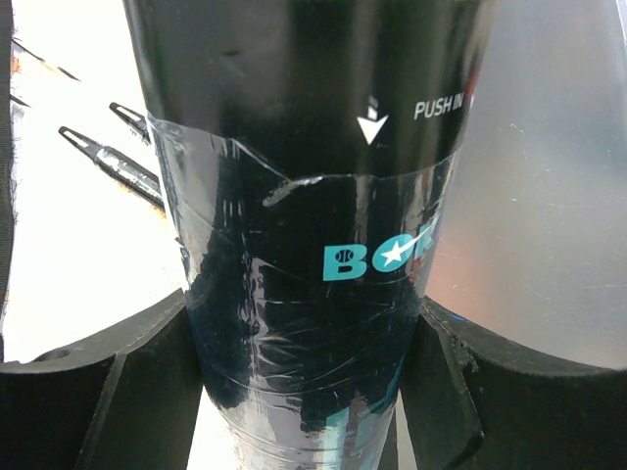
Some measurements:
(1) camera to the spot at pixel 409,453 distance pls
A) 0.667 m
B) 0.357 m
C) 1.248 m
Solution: B
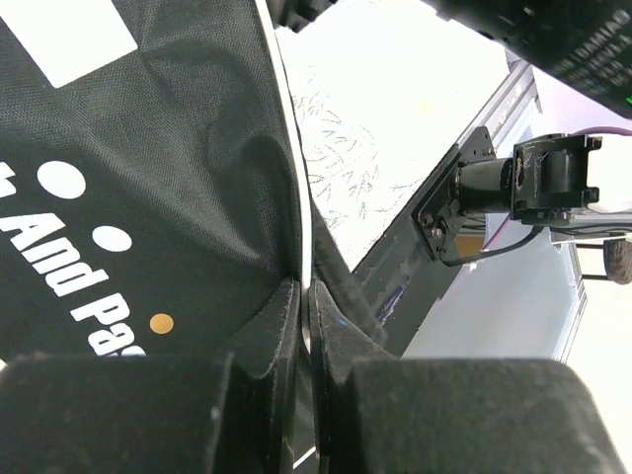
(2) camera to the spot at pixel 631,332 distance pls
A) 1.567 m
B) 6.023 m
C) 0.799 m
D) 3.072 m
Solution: A
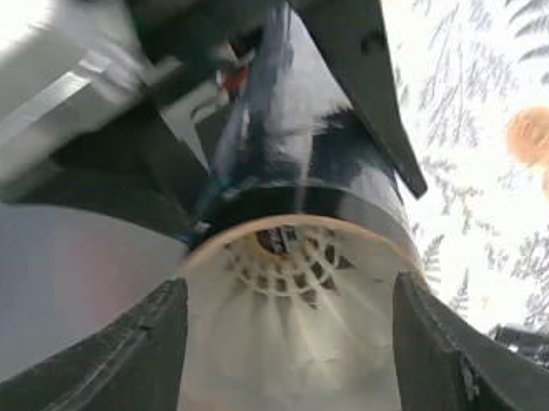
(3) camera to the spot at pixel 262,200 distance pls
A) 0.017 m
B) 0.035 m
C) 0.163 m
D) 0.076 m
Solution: C
